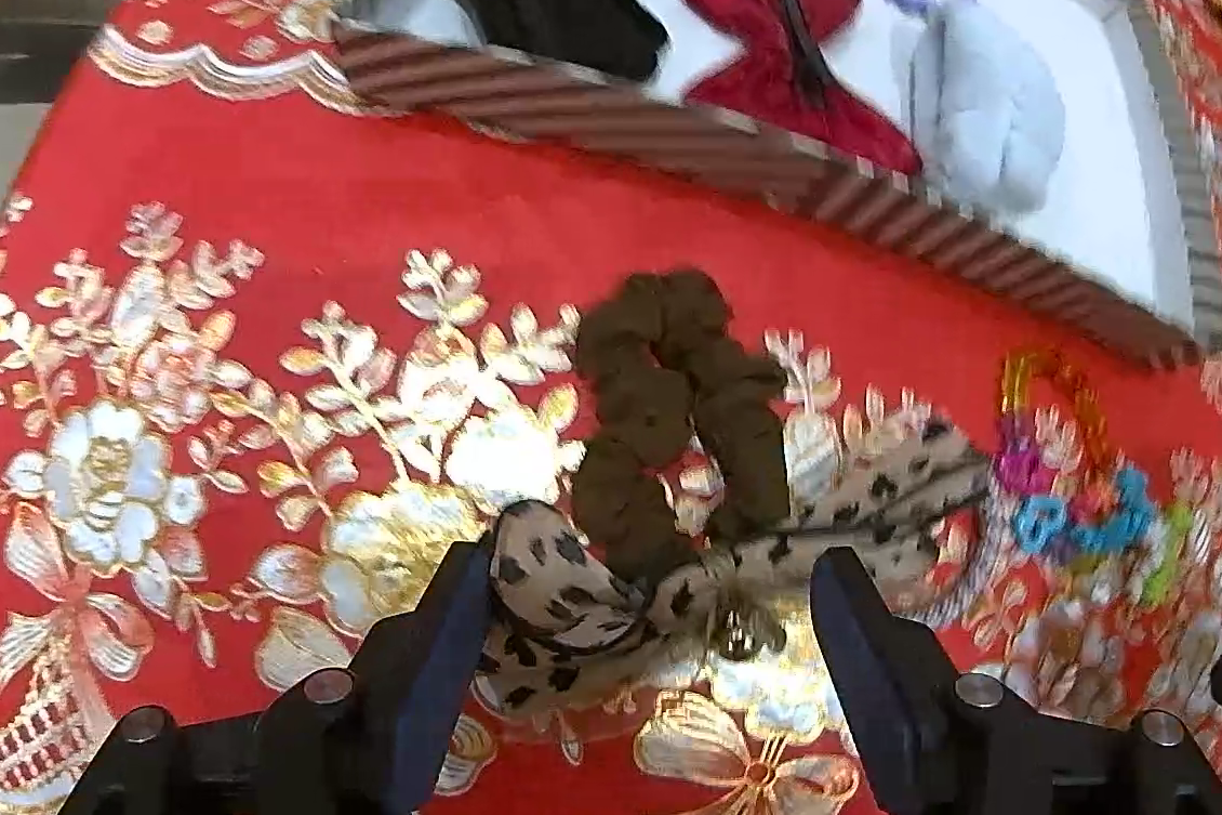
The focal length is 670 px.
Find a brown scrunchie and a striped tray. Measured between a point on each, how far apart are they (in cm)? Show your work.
Brown scrunchie: at (669, 420), depth ≈ 15.8 cm
Striped tray: at (550, 101), depth ≈ 16.9 cm
Difference in the image plane ≈ 9.3 cm
Depth difference = 16.9 - 15.8 = 1.1 cm
Total distance = √(difference in the image plane² + depth difference²) = √(9.3² + 1.1²) = 9.4 cm
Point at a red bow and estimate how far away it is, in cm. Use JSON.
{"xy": [788, 41], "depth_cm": 19.3}
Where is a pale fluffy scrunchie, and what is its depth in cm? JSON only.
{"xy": [983, 117], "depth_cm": 18.2}
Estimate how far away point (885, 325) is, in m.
0.199
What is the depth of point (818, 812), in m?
0.163
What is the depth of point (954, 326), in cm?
20.3
